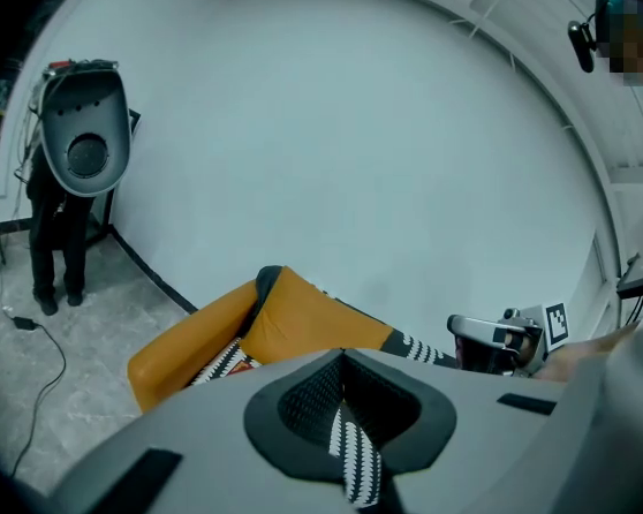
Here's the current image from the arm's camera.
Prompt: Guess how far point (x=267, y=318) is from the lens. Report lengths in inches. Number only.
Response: 24.5

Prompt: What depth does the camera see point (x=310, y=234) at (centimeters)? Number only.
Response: 80.8

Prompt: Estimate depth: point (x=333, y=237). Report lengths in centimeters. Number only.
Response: 79.9

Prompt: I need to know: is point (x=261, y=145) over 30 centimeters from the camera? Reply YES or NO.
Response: YES

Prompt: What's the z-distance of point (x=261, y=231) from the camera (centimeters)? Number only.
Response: 83.0

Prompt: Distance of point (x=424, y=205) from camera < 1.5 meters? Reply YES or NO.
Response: YES

